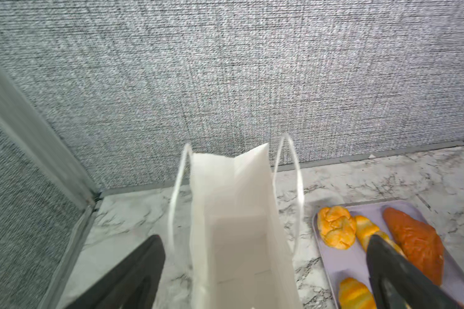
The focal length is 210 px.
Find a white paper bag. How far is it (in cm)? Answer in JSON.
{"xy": [242, 268], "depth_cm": 42.0}
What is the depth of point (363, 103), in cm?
56.9
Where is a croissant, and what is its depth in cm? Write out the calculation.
Pixel: (335, 223)
Edges: (319, 230), (355, 225)
Size in pixels = √((355 − 319)² + (230 − 225)²) = 36 px
Physical size ≈ 7.8 cm
Depth = focal length × physical size / size in pixels = 210 × 7.8 / 36 = 45.5 cm
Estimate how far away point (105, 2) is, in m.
0.331
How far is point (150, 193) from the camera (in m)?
0.543
